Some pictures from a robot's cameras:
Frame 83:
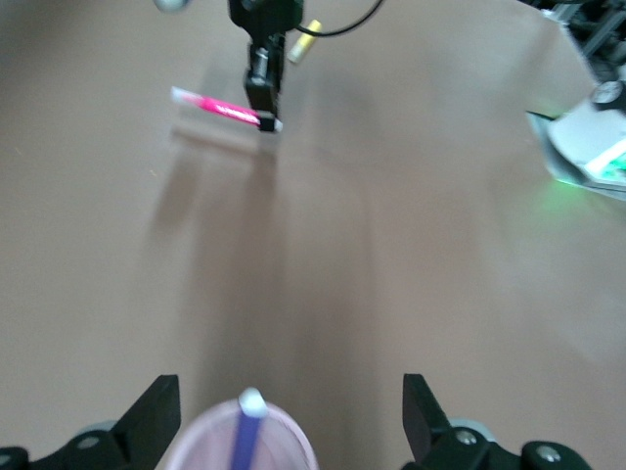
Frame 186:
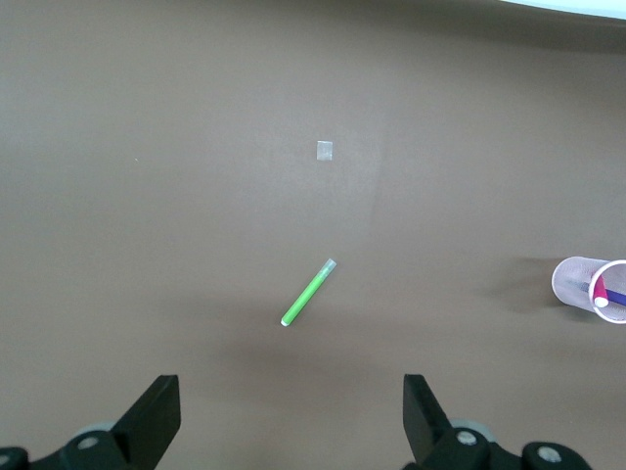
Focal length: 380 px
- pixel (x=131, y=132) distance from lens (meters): 0.60
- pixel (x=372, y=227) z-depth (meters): 0.61
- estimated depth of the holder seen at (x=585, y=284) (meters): 0.54
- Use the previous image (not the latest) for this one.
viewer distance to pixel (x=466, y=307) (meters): 0.48
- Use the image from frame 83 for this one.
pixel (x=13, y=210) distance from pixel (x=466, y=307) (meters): 0.52
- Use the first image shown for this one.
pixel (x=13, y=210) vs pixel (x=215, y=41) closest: pixel (x=13, y=210)
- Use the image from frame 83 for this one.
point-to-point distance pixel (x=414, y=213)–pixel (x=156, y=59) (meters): 0.44
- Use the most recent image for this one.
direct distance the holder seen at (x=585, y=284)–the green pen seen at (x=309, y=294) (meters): 0.41
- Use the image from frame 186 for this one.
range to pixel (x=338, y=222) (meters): 0.61
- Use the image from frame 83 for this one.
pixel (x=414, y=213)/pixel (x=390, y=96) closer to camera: pixel (x=414, y=213)
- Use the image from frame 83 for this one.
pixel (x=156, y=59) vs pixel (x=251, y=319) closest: pixel (x=251, y=319)
